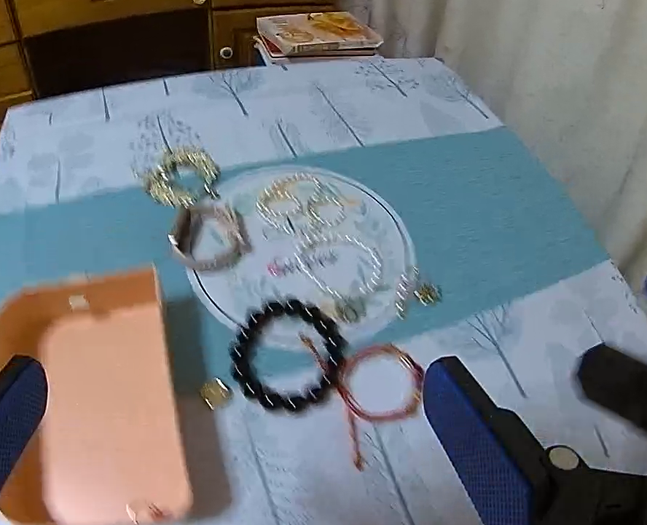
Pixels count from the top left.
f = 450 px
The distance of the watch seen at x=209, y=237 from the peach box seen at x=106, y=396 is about 16.7 cm.
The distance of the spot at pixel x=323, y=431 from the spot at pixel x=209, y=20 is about 103.8 cm.
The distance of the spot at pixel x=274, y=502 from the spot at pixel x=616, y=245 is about 50.9 cm.
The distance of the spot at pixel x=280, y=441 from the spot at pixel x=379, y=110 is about 41.5 cm.
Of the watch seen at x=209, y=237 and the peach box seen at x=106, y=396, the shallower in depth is the peach box.
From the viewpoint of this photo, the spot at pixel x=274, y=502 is 26.3 cm away.
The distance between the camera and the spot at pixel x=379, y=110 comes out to 54.4 cm.
